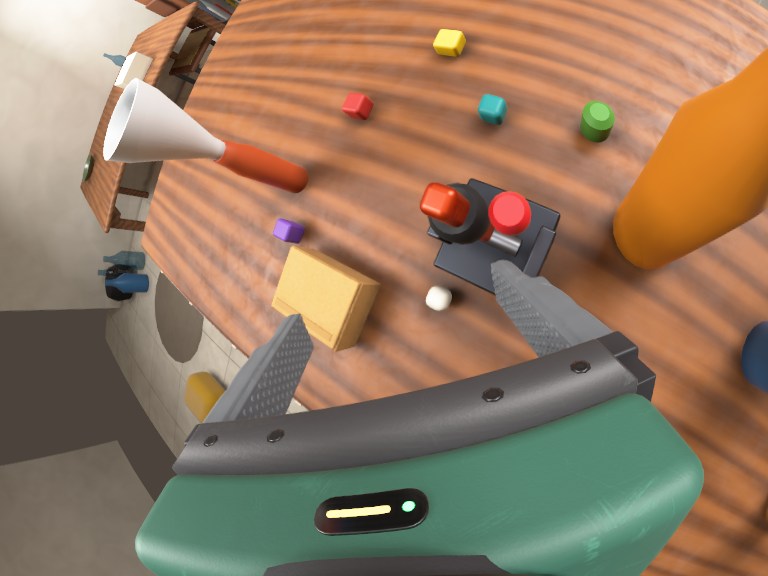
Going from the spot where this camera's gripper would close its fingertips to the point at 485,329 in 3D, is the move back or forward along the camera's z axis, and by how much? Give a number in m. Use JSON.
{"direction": "forward", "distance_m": 0.201}

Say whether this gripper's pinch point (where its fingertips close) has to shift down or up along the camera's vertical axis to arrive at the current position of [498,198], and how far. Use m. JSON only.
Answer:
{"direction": "up", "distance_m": 0.056}

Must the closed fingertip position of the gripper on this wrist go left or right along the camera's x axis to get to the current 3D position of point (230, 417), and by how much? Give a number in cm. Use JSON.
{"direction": "left", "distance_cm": 6.2}

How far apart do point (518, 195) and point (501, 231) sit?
0.067 ft

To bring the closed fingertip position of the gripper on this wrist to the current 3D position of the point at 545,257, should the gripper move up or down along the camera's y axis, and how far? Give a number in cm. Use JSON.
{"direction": "up", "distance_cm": 3.8}

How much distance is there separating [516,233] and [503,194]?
0.82 inches

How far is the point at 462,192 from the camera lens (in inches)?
7.10

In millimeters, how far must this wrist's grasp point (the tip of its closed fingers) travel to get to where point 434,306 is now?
209

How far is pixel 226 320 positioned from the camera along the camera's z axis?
23.66 inches

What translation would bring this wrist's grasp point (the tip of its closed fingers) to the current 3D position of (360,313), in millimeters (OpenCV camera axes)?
(-39, 22, 250)

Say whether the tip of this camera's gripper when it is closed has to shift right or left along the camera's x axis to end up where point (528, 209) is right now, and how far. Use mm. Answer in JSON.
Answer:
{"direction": "right", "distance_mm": 64}

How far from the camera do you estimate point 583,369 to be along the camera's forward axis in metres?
0.060

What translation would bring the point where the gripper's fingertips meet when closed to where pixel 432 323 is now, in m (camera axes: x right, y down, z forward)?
(0.054, 0.034, 0.231)

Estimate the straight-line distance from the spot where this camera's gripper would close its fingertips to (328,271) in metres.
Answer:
0.251

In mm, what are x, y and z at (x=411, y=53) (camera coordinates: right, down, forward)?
(43, -368, 428)

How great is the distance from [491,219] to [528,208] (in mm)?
20

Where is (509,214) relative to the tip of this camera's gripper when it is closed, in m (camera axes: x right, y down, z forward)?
(0.054, -0.047, -0.033)

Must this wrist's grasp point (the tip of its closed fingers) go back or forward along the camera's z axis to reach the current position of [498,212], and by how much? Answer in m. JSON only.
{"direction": "back", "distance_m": 0.030}

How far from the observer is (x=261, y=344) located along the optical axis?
55.4cm

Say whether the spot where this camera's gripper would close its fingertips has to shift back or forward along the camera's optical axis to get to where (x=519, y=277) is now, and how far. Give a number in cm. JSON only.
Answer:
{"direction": "back", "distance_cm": 4.2}
